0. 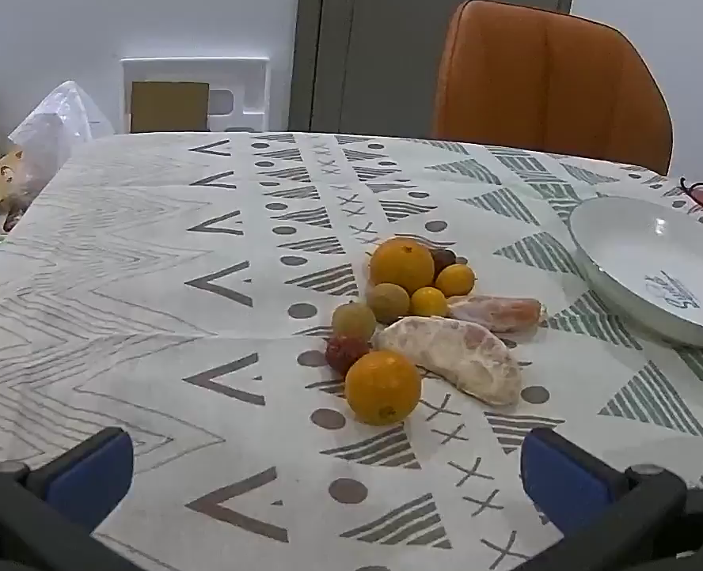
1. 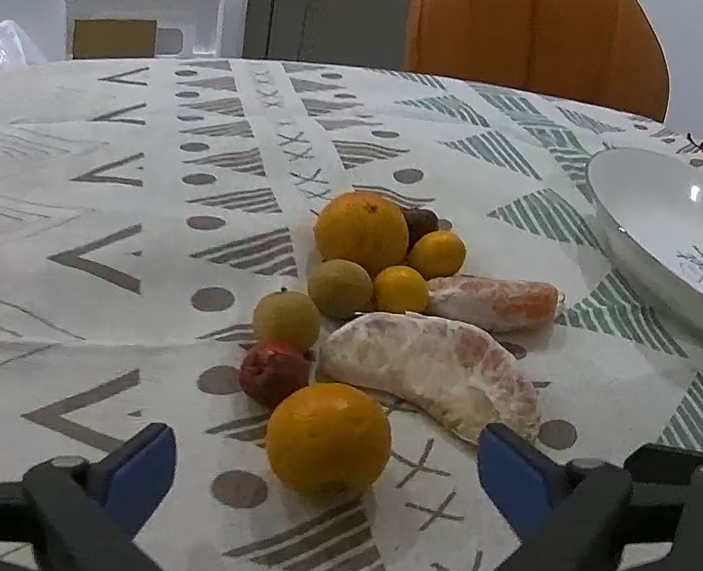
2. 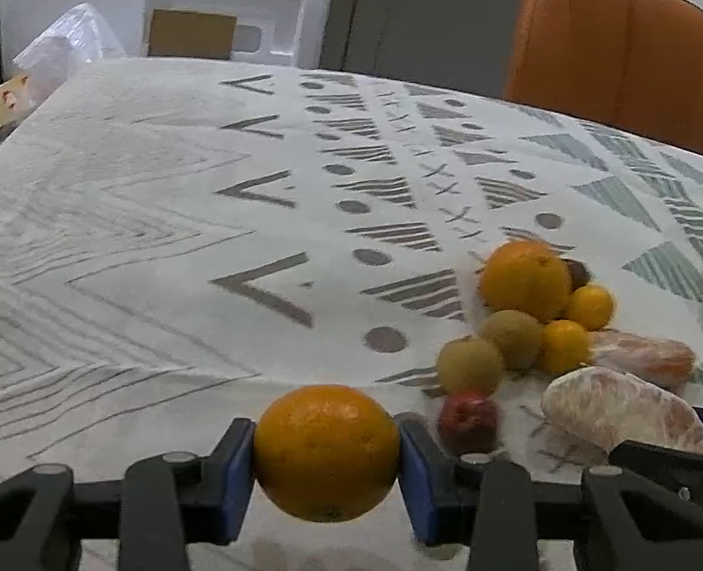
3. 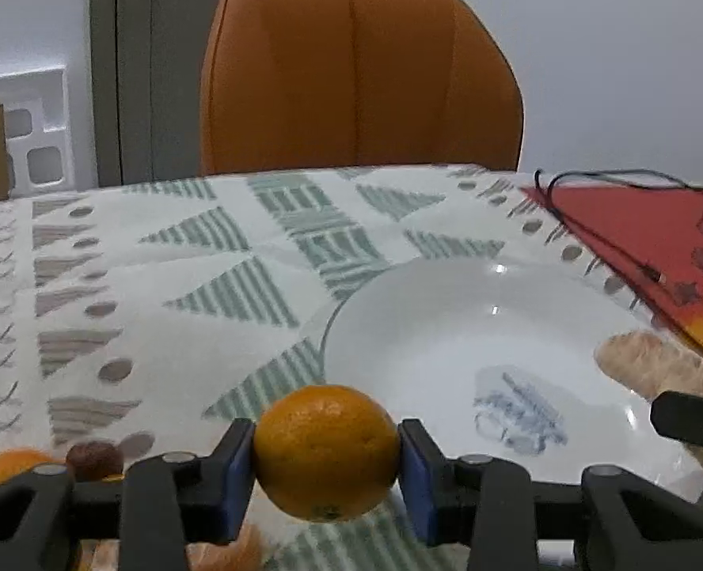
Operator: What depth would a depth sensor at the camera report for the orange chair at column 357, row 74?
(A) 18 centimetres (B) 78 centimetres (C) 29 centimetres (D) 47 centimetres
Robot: (B) 78 centimetres
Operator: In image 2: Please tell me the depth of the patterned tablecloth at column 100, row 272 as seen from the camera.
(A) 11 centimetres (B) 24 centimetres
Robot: (B) 24 centimetres
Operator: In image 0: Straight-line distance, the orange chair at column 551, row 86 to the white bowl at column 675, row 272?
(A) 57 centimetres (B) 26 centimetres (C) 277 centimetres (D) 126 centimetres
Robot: (A) 57 centimetres
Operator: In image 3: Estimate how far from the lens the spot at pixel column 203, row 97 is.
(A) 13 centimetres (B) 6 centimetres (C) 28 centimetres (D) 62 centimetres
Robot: (D) 62 centimetres
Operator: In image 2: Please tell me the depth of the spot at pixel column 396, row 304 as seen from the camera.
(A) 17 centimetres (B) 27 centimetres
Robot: (B) 27 centimetres
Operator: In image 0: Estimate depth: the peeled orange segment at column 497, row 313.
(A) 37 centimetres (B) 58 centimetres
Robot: (A) 37 centimetres
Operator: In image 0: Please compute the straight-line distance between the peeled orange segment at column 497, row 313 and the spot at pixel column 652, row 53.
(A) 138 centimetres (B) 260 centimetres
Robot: (A) 138 centimetres
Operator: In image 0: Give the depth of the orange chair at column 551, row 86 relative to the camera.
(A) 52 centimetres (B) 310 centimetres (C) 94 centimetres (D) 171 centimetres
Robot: (C) 94 centimetres
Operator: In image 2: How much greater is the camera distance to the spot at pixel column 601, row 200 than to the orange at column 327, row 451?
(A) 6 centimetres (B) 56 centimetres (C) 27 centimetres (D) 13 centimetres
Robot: (C) 27 centimetres
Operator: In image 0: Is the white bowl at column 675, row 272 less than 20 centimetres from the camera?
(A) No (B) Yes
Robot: (A) No
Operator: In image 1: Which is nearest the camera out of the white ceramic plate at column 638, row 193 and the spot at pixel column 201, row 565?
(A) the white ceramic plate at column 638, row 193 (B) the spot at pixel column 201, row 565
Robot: (B) the spot at pixel column 201, row 565
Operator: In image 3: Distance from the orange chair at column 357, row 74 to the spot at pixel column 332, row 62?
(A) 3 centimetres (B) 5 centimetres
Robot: (B) 5 centimetres
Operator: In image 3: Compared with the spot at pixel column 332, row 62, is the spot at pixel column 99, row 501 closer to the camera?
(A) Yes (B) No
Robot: (A) Yes
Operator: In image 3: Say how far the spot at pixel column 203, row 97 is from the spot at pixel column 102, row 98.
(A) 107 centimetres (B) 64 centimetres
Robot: (A) 107 centimetres
